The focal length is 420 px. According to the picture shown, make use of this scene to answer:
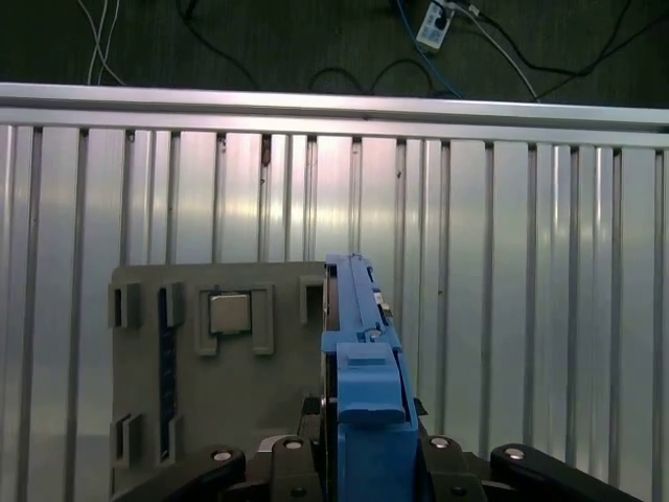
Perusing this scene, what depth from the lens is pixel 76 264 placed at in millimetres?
361

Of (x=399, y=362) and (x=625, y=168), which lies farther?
(x=625, y=168)

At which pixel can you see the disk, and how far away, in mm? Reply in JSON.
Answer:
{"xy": [361, 357], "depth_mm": 123}

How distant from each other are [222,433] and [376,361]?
0.913 ft

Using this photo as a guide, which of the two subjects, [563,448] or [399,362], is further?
[563,448]

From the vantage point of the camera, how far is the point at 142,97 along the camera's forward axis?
363 millimetres

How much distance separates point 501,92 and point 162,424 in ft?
4.21

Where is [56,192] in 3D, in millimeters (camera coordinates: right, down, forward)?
(-241, -55, 360)

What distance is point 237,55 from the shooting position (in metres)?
1.22

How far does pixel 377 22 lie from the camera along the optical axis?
1.23 metres

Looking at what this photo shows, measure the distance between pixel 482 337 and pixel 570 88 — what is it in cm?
121.2

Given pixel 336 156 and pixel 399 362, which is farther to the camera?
pixel 336 156

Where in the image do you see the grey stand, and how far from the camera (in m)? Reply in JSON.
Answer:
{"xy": [210, 397], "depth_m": 0.350}

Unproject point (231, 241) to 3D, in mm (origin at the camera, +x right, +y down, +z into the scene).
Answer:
(-88, -13, 363)

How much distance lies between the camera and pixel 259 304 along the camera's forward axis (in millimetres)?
348

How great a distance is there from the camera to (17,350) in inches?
13.94

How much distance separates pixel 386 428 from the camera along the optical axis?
112 millimetres

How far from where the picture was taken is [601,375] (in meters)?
0.37

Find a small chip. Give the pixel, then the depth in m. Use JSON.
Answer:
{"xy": [228, 312], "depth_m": 0.344}

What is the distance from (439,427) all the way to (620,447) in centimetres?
16.5
